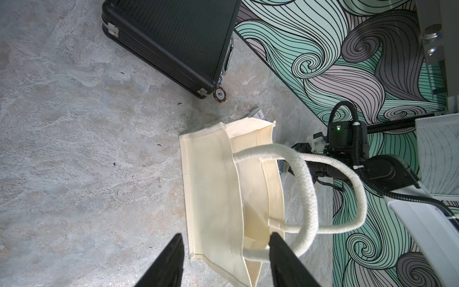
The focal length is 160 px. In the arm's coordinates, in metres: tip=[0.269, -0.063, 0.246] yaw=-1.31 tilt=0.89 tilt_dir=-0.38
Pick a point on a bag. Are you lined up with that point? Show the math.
Bag: pixel (213, 188)
Going straight down, the gripper lands at: (145, 200)
Error right in the picture ≈ 0.085 m
Error up in the picture ≈ 0.020 m
Picture right, in the arm's axes = (cos(yaw), sin(yaw)) = (cos(-1.31), sin(-1.31)) = (0.258, -0.966)
Picture up, in the arm's axes = (-sin(yaw), cos(yaw)) = (0.966, 0.258)
Move = error right · picture right + error up · picture up = 0.085 · (0.258, -0.966) + 0.020 · (0.966, 0.258) = (0.041, -0.077) m
Target = tip + move = (0.269, -0.063) + (0.041, -0.077) = (0.310, -0.140) m
Length of the move = √(0.041² + (-0.077)²) = 0.087 m
Lined up (within 0.02 m)? 0.087 ≥ 0.02, so no
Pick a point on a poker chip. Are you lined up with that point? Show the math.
Poker chip: pixel (220, 94)
Going straight down, the gripper lands at: (145, 200)
Error right in the picture ≈ 0.159 m
Error up in the picture ≈ 0.242 m
Picture right, in the arm's axes = (cos(yaw), sin(yaw)) = (cos(-1.31), sin(-1.31)) = (0.258, -0.966)
Picture up, in the arm's axes = (-sin(yaw), cos(yaw)) = (0.966, 0.258)
Move = error right · picture right + error up · picture up = 0.159 · (0.258, -0.966) + 0.242 · (0.966, 0.258) = (0.275, -0.091) m
Target = tip + move = (0.269, -0.063) + (0.275, -0.091) = (0.544, -0.154) m
Length of the move = √(0.275² + (-0.091)²) = 0.290 m
Lined up (within 0.02 m)? 0.290 ≥ 0.02, so no
